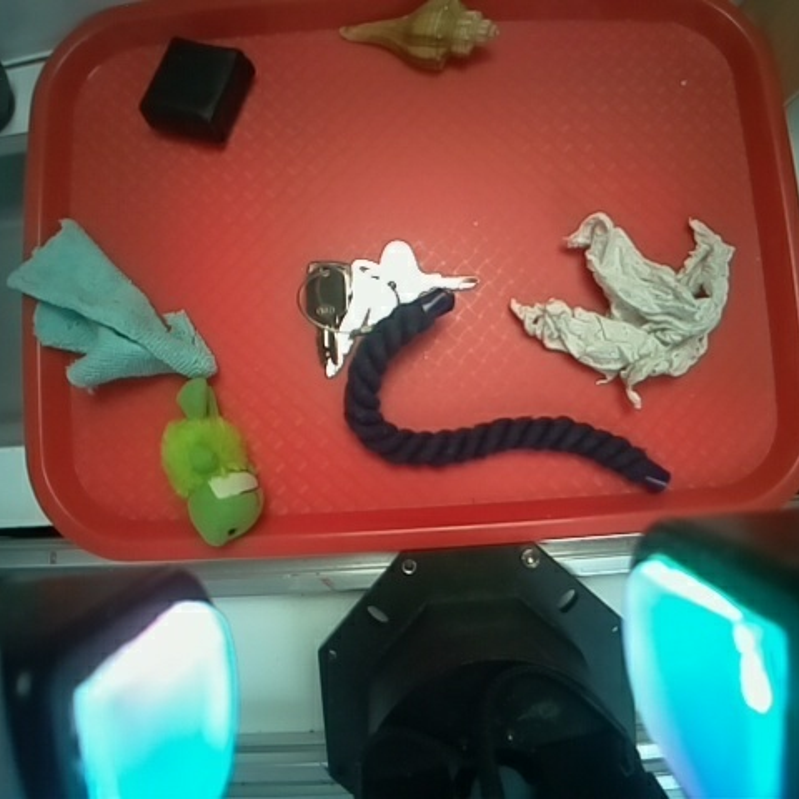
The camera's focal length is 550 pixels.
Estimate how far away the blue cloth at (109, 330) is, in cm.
27.2
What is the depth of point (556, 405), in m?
0.28
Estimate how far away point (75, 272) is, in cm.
25.8
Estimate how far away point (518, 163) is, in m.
0.28
